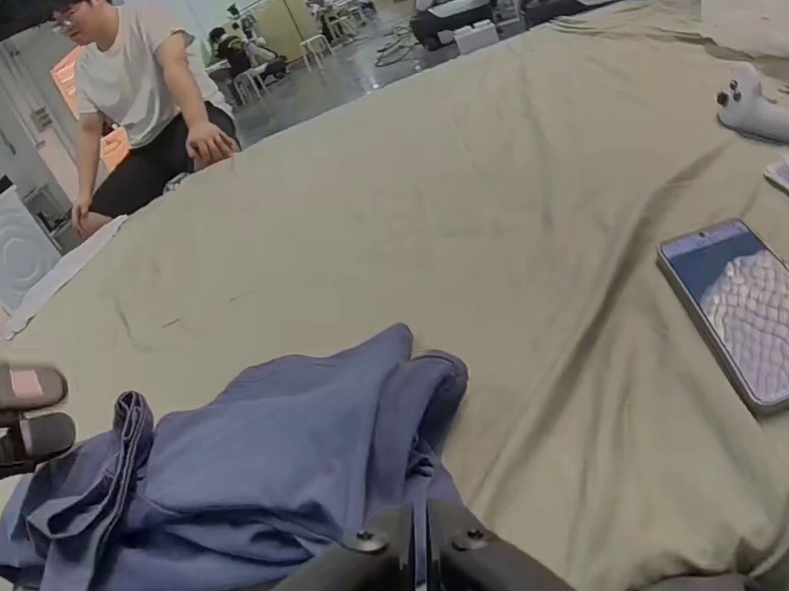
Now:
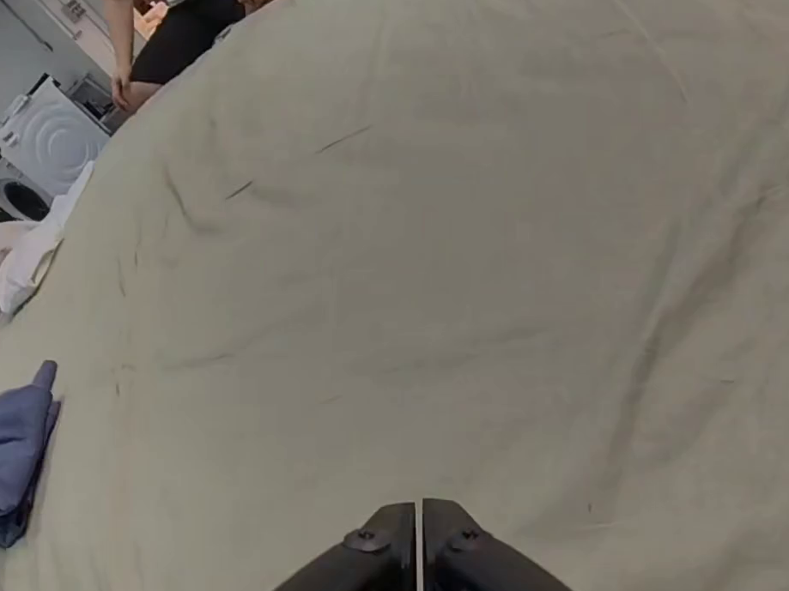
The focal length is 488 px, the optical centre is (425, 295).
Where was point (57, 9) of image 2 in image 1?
[26, 113]
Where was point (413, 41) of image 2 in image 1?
[301, 226]
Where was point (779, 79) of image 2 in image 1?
[494, 259]
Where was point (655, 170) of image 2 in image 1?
[400, 321]
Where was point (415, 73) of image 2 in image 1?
[295, 251]
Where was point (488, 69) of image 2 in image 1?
[337, 253]
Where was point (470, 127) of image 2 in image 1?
[315, 293]
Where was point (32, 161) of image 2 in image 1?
out of view
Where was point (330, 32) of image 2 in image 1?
[252, 206]
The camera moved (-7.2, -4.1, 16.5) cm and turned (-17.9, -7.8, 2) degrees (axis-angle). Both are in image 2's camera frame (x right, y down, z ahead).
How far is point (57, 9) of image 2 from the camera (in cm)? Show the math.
Match in image 1: (26, 113)
Lens distortion: too large to triangulate
Depth ≈ 488.8 cm
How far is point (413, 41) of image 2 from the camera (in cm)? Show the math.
Match in image 1: (301, 226)
Lens distortion: too large to triangulate
Depth ≈ 39.3 cm
